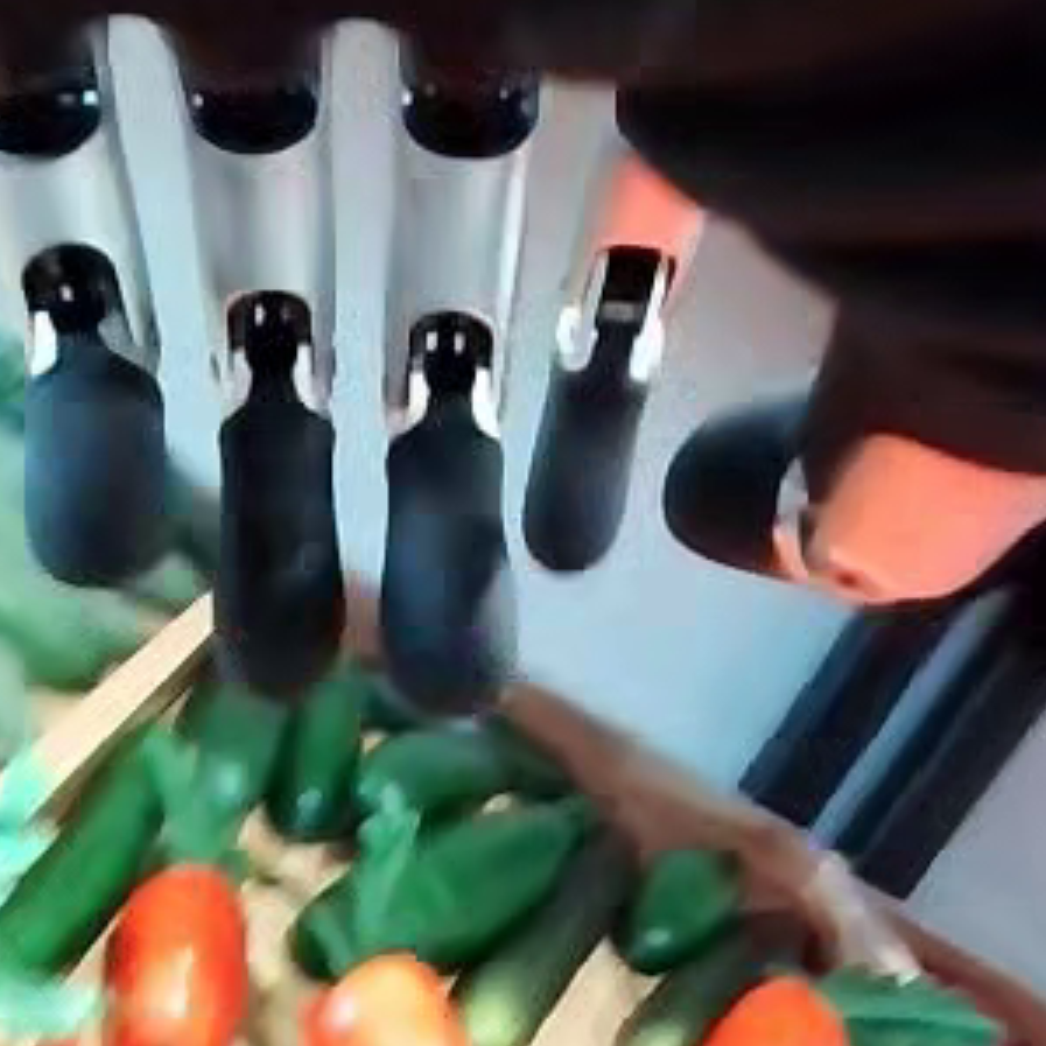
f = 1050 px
**Question:** Would the camera flash's light be weaker by the time it reached the carrot than at the handle?
**Answer:** yes

**Question:** If pixel rows were numbered from the bottom of the photo upward, which of the handle or the carrot would sit on a lower-numbered row?
**Answer:** the carrot

**Question:** If the lens is focused on the handle, should I tell the photographer to turn the focus farther or nearer to sharpen the carrot?
**Answer:** farther

